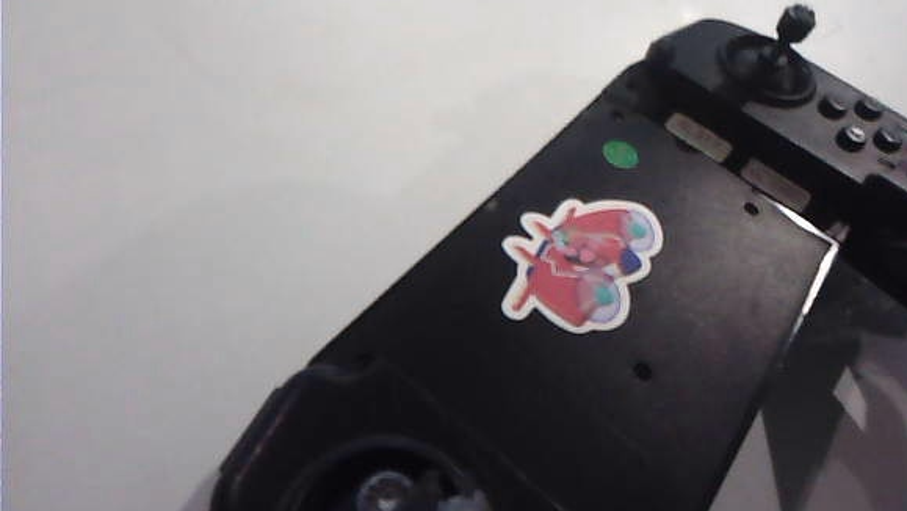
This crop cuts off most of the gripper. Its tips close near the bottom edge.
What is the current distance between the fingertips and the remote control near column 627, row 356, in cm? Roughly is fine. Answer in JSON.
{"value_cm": 7}
